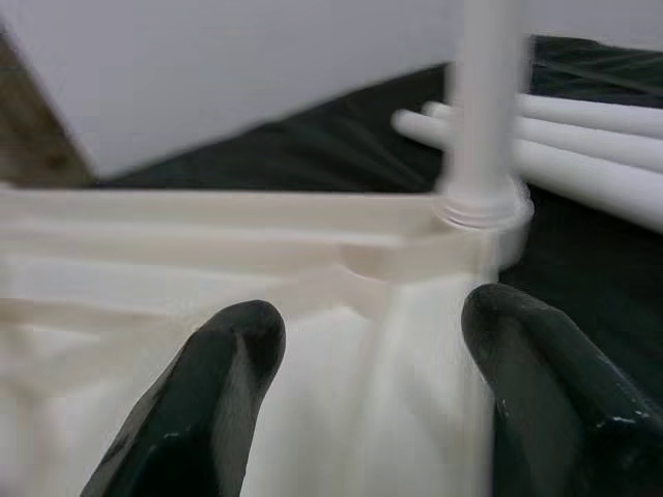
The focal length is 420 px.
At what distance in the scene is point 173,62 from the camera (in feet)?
1.43

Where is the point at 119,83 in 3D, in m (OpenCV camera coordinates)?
(-0.221, -0.167, 0.424)

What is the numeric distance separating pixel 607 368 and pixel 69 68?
0.49m

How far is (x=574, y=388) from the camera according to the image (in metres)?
0.06

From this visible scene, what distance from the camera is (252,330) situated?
85mm

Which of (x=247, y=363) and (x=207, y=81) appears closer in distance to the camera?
(x=247, y=363)

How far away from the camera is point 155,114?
17.92 inches

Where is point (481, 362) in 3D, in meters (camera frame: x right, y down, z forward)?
(0.033, 0.026, 0.095)

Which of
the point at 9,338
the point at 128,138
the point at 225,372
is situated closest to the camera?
the point at 225,372

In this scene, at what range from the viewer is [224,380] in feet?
0.22

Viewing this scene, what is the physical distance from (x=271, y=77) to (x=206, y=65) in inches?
2.92

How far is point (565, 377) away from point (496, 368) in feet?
0.08

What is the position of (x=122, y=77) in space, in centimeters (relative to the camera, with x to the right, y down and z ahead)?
(-21.7, -17.2, 42.2)

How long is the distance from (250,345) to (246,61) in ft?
1.48

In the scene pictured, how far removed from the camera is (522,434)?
0.248 ft

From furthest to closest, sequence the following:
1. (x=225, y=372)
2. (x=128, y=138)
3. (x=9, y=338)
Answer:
(x=128, y=138)
(x=9, y=338)
(x=225, y=372)

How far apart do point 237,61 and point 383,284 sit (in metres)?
0.35

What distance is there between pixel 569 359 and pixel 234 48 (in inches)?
18.67

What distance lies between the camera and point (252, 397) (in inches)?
3.29

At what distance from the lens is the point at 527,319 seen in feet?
0.26

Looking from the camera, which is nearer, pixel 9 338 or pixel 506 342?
pixel 506 342

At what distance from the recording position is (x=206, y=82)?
0.46 m
